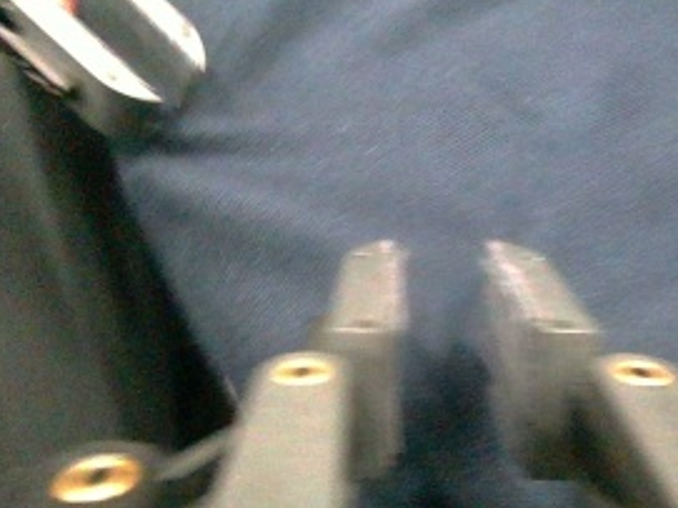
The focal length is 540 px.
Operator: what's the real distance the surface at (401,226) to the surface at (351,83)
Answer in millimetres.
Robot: 71 millimetres
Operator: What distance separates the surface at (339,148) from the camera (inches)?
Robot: 7.5 inches
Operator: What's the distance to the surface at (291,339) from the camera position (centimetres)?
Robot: 14.7 centimetres
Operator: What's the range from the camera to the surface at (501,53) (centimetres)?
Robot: 21.3 centimetres
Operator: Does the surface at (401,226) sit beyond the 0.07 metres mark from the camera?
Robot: Yes
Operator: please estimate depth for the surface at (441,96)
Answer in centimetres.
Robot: 20.3 centimetres
